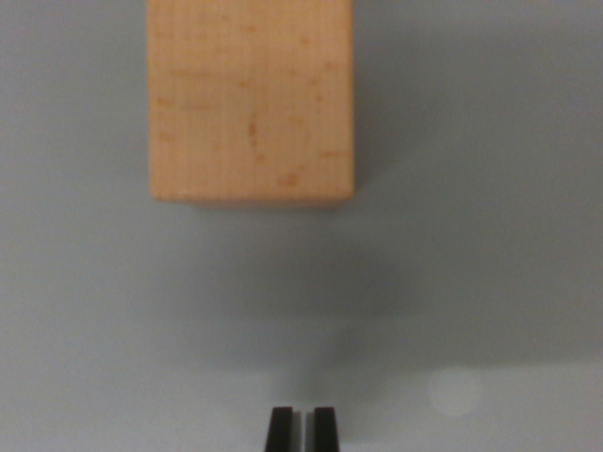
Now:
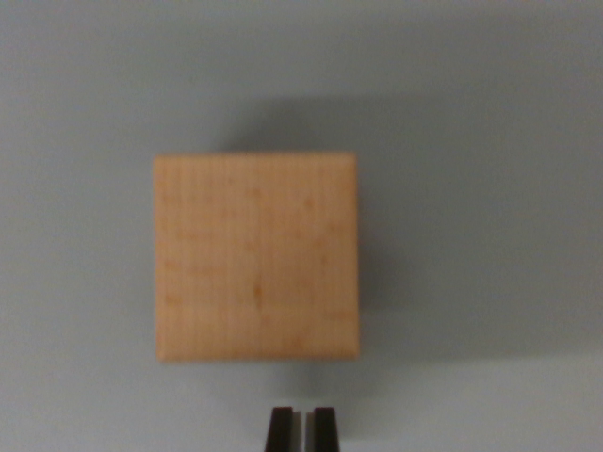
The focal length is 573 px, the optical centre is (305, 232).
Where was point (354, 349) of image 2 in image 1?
[349, 189]
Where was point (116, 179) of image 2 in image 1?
[112, 59]
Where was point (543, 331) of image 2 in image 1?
[541, 215]
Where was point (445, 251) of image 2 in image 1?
[442, 134]
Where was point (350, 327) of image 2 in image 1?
[345, 166]
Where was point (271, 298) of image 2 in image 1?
[266, 136]
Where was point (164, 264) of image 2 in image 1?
[158, 100]
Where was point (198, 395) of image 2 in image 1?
[194, 277]
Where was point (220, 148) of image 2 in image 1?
hidden
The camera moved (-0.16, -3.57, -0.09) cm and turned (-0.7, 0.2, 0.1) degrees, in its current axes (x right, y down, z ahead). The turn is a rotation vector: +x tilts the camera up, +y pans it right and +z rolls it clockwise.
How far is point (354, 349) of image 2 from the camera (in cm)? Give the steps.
Same point in image 1: (349, 189)
Lens distortion: small
With the camera's turn undone = (349, 189) rotated by (0.7, -0.2, -0.1) degrees = (347, 182)
Disparity in y = 182 - 349 = -167 px
Pixels from centre = 182 - 232 = -50 px
Depth = (focal length * move down - pixels from centre * move ahead) / disparity = (573 * (-3.57) - (-50) * (-0.09)) / (-167) = (-2045.61 - 4.5) / (-167) = -2050.11 / (-167) = 12.3 cm
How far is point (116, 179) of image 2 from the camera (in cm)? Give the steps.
Same point in image 1: (112, 59)
Lens distortion: small
With the camera's turn undone = (112, 59) rotated by (0.7, -0.2, -0.1) degrees = (109, 51)
Disparity in y = 51 - 179 = -128 px
Pixels from centre = 51 - 232 = -181 px
Depth = (focal length * move down - pixels from centre * move ahead) / disparity = (573 * (-3.57) - (-181) * (-0.09)) / (-128) = (-2045.61 - 16.29) / (-128) = -2061.9 / (-128) = 16.1 cm
